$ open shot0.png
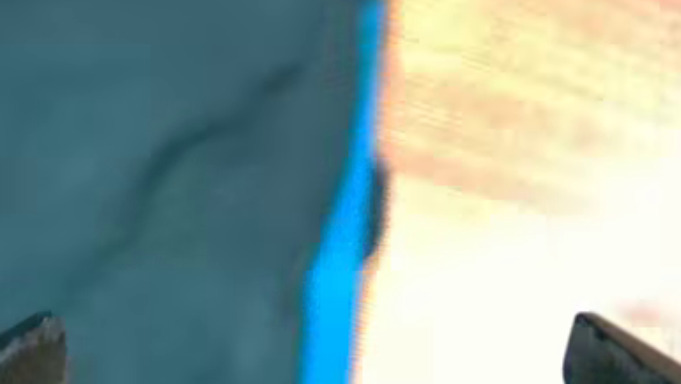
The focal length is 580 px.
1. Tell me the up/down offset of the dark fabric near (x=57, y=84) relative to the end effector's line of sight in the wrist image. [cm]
up 0.6 cm
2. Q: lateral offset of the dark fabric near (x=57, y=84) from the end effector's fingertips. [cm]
left 8.5 cm
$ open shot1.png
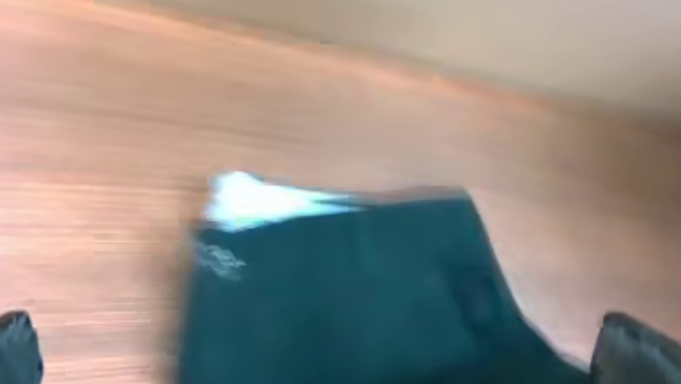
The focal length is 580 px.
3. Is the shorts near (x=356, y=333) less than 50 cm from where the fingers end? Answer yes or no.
yes
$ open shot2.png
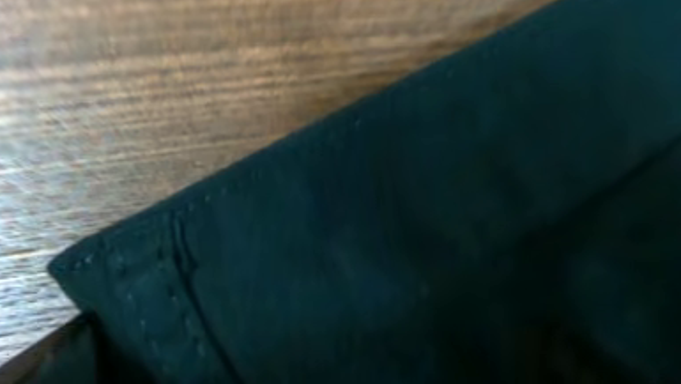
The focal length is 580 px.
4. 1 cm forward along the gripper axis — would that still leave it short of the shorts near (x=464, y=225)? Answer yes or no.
yes
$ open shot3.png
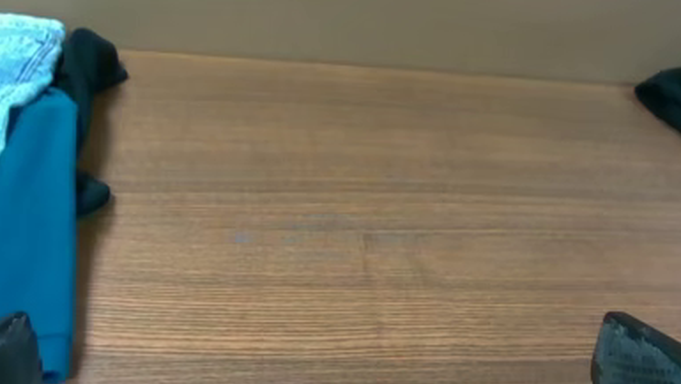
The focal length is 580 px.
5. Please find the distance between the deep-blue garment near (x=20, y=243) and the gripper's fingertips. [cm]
approximately 26.6 cm
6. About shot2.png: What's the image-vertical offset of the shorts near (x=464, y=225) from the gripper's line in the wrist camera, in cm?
up 0.8 cm
